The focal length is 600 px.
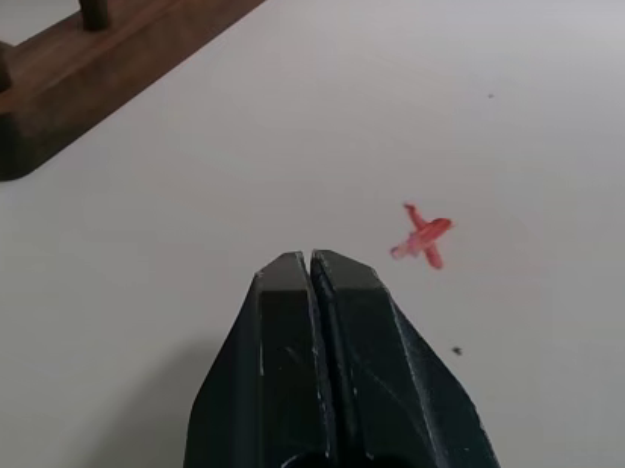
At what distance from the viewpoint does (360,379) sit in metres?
0.066

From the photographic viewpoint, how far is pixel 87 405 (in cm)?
10.8

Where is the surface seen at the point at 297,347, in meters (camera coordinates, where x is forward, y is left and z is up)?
(0.070, 0.002, -0.013)

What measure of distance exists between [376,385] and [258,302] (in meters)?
0.020

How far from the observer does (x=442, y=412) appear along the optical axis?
0.220 feet

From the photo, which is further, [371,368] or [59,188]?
[59,188]

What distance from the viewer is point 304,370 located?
67 mm

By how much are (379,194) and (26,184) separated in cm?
9.2

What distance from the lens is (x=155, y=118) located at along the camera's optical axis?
0.565 ft

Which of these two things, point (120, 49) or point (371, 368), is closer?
point (371, 368)

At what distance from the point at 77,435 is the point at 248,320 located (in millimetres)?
51

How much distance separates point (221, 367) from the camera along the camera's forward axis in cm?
7.3

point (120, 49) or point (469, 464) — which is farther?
point (120, 49)

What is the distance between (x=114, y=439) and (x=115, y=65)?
10.7cm

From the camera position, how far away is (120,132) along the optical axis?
16.7cm

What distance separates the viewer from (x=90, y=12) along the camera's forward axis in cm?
16.3

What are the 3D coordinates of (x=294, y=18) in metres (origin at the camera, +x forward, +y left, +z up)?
(0.216, 0.007, 0.078)

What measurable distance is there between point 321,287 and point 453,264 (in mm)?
64

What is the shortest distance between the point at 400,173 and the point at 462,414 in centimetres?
9.9

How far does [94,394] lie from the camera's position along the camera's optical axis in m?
0.110

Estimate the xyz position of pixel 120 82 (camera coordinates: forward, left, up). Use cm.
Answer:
(16.9, 5.6, 4.4)
